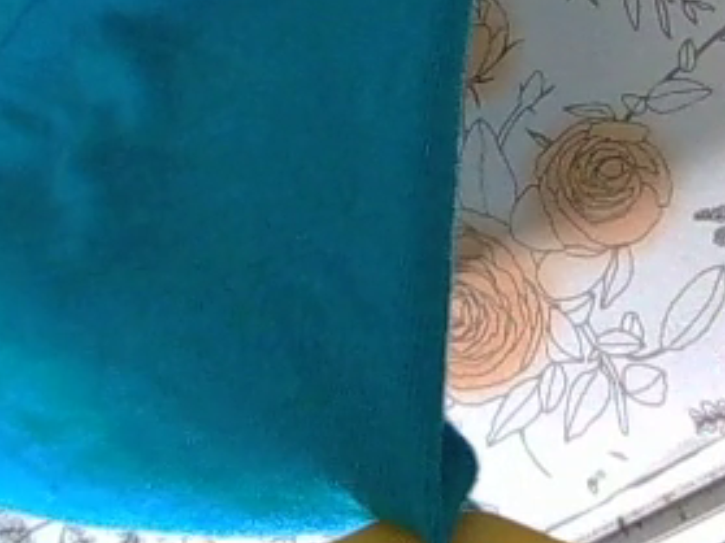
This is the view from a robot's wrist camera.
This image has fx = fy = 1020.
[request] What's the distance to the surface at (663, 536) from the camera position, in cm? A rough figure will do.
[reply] Roughly 21 cm
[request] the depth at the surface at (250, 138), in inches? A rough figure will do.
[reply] Roughly 8 in
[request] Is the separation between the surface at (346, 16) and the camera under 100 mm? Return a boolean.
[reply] False
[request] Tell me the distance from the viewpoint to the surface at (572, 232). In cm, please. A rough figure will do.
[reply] Roughly 20 cm
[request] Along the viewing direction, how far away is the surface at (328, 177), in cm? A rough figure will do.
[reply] Roughly 19 cm
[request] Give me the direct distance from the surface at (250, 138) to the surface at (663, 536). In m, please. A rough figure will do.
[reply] Roughly 0.12 m
